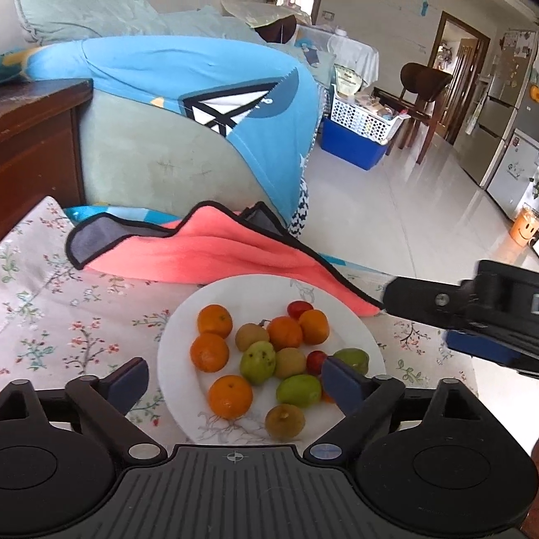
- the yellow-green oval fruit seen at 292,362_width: 0.025 m.
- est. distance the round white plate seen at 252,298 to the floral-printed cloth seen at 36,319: 0.225 m.
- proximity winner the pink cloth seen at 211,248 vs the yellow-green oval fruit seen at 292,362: The yellow-green oval fruit.
